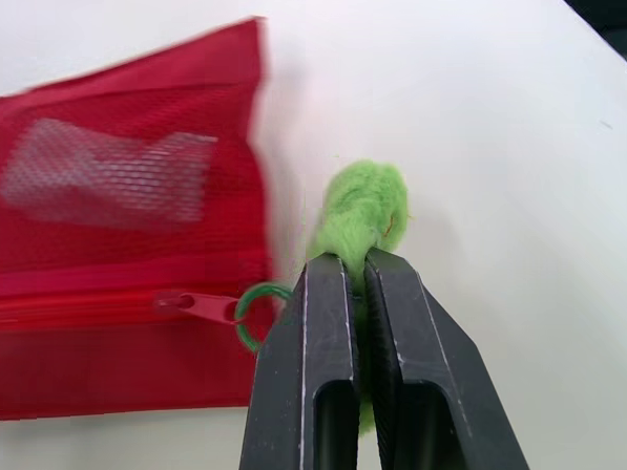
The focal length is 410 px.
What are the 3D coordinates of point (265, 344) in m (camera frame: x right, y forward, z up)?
(-0.008, 0.064, -0.017)

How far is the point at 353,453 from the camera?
6.1 centimetres

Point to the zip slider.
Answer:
(184, 302)

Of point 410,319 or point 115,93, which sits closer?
point 410,319

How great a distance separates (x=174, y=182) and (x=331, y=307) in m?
0.107

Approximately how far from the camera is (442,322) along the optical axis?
6.6 cm

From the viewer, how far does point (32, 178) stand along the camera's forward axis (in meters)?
0.159

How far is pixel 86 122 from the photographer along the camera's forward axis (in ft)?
0.559

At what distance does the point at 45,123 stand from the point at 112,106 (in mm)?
29

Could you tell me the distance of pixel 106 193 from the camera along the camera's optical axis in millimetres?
154

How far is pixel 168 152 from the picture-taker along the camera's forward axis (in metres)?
0.159

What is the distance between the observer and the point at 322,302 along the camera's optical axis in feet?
0.225

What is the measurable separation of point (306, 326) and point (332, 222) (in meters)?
0.036

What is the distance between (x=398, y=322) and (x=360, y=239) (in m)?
0.029

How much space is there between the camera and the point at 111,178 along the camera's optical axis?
156 millimetres

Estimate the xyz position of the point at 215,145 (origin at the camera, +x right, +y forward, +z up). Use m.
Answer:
(-0.038, 0.161, 0.035)

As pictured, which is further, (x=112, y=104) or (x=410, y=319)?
(x=112, y=104)
